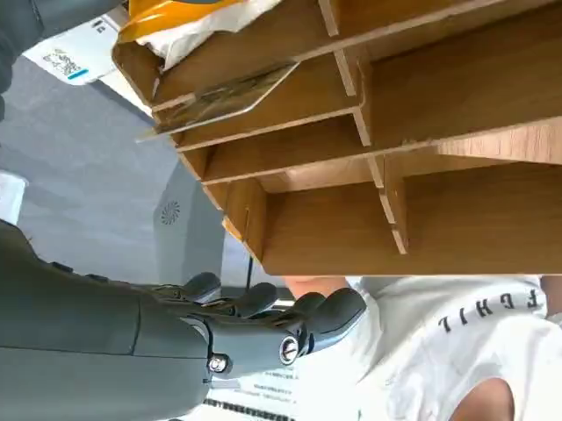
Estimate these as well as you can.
depth offset the spot at pixel (83, 146) relative to the spot at pixel (97, 92): 0.48m
far object the spot at pixel (493, 259) vs the spot at pixel (179, 195): The spot at pixel (179, 195)
far object the spot at pixel (184, 196) vs the spot at pixel (472, 261): The spot at pixel (184, 196)
the spot at pixel (548, 292) z distance from camera: 0.75m
the spot at pixel (97, 92) to the spot at pixel (493, 259) dist: 1.69m
distance between the spot at pixel (184, 196) and the spot at pixel (548, 292): 1.03m
